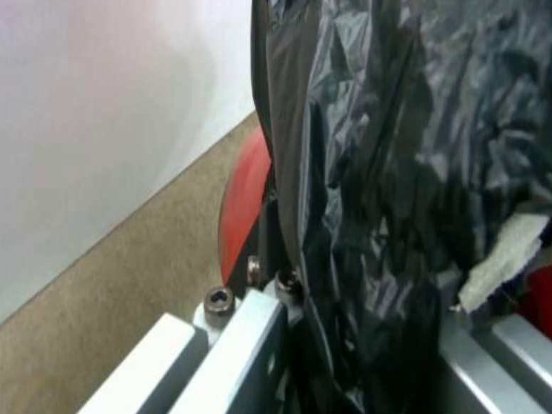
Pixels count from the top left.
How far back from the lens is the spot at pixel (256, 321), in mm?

81 millimetres.

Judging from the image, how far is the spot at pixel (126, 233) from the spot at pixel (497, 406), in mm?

452 millimetres.

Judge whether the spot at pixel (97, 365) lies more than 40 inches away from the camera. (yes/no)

No.

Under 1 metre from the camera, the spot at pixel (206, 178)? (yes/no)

Yes.

